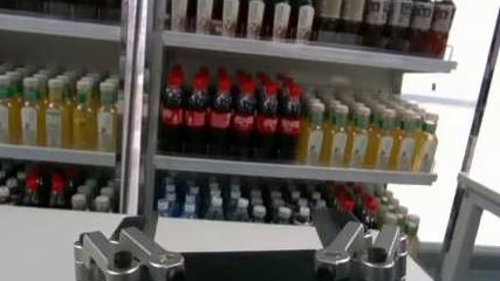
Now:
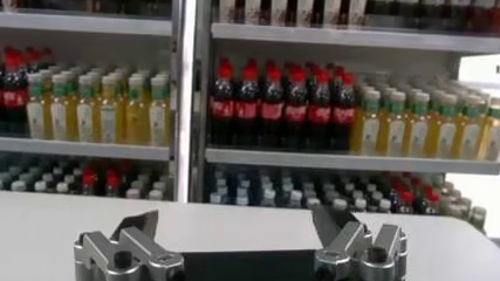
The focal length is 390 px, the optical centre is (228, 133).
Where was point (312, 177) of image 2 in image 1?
[259, 185]
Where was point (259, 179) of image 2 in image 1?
[208, 186]
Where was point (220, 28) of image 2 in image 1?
[171, 36]
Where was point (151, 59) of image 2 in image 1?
[100, 63]
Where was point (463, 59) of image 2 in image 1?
[404, 75]
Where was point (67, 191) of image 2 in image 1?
[8, 195]
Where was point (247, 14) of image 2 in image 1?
[199, 23]
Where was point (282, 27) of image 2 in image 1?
[233, 38]
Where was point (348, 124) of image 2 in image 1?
[294, 135]
